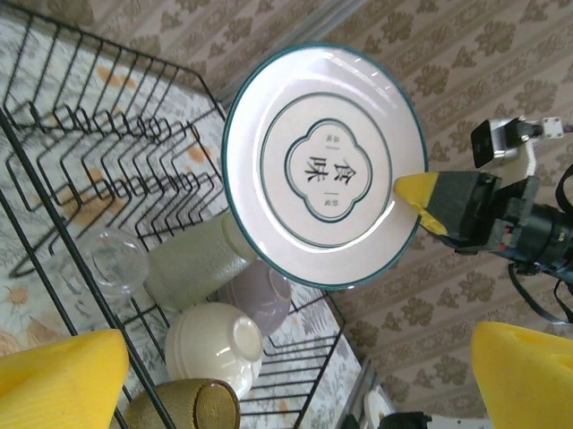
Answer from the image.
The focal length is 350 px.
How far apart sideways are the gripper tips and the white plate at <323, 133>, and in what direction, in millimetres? 26mm to the right
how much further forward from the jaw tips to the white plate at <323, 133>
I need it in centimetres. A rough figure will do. 23cm
